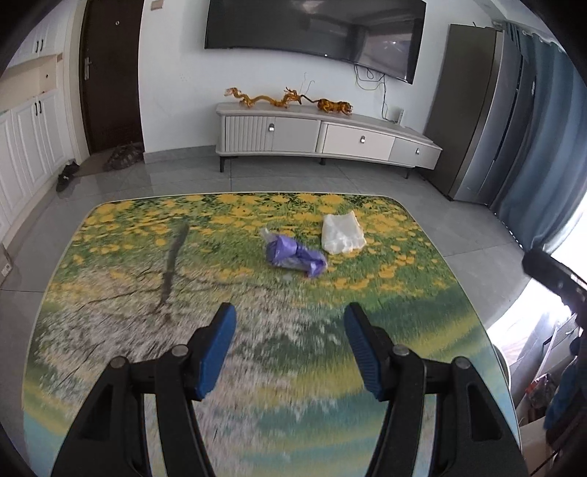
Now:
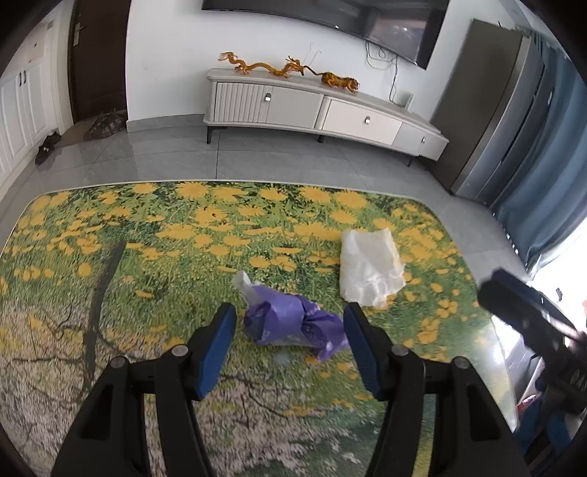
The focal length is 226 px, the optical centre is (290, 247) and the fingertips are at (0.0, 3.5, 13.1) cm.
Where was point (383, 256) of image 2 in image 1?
[349, 226]
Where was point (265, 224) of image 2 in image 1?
[276, 215]
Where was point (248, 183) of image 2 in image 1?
[264, 193]
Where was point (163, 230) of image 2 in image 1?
[213, 219]
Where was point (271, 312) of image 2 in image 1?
[280, 243]
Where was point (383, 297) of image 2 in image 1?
[350, 248]
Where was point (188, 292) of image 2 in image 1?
[233, 248]
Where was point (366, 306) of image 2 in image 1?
[337, 253]
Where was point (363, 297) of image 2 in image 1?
[336, 248]
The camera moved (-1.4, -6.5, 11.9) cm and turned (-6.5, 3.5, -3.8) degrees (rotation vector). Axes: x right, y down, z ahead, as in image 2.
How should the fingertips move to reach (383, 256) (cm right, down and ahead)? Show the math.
Match in image 1: (349, 226)
Lens distortion: small
Without the rotation = (349, 226) rotated by (6.5, -3.5, 3.8) degrees = (337, 204)
Parallax in y = 204 - 256 = -52 px
Pixels from centre = 204 - 247 = -43 px
Depth = (focal length * move down - pixels from centre * move ahead) / parallax = (226 * (-6.5) - (-43) * 11.9) / (-52) = (-1469 - (-511.7)) / (-52) = -957.3 / (-52) = 18.4 cm
Right of the camera: about 8.1 cm
Down from the camera: about 0.8 cm
Offset = (right, down, depth) - fingertips = (8.1, 0.8, 18.4) - (0.0, 3.5, 13.1) = (8.1, -2.7, 5.3) cm
Between the fingers? no
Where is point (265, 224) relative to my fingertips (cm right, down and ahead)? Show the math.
Match in image 1: (276, 215)
Lens distortion: small
Without the rotation = (276, 215) rotated by (6.5, -3.5, 3.8) degrees = (265, 187)
Parallax in y = 187 - 224 = -37 px
Pixels from centre = 187 - 247 = -60 px
Depth = (focal length * move down - pixels from centre * move ahead) / parallax = (226 * (-6.5) - (-60) * 11.9) / (-37) = (-1469 - (-714)) / (-37) = -755 / (-37) = 20.4 cm
Right of the camera = (x - centre x) * depth / focal length = (265 - 290) * 20.4 / 226 = -2.3 cm
Down from the camera = (y - centre y) * depth / focal length = (224 - 247) * 20.4 / 226 = -2.1 cm
Offset = (right, down, depth) - fingertips = (-2.3, -2.1, 20.4) - (0.0, 3.5, 13.1) = (-2.3, -5.6, 7.3) cm
Between the fingers? no
